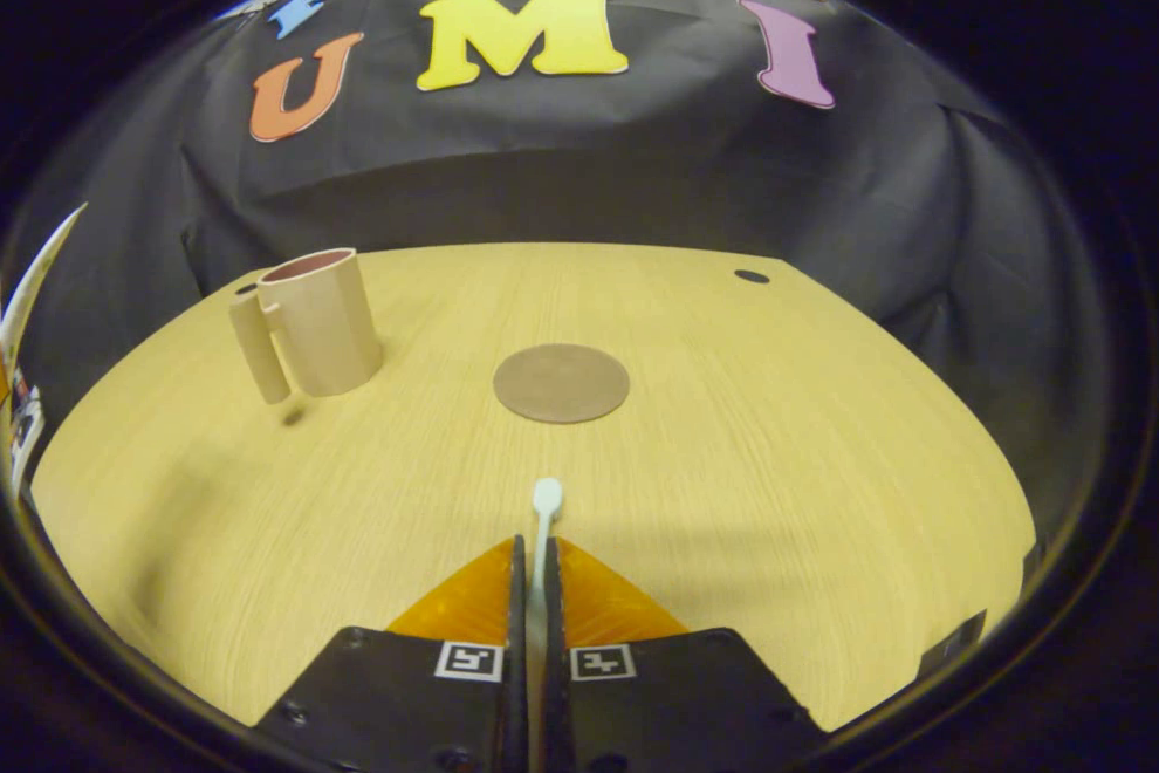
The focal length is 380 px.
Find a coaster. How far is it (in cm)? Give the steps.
Position in the image: (561, 383)
Opposite edges: (493, 384), (629, 384)
Apparent span = 629 − 493 = 136 px
True span ≈ 10.0 cm
Distance = focal length × true span ÷ apparent span = 380 × 10.0 ÷ 136 = 27.9 cm
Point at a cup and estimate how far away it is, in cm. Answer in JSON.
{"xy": [314, 322], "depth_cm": 23.3}
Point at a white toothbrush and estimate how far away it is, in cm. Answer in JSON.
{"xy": [544, 515], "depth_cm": 17.3}
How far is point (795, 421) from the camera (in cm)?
22.8
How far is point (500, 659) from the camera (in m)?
0.064
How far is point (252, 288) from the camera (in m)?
0.529
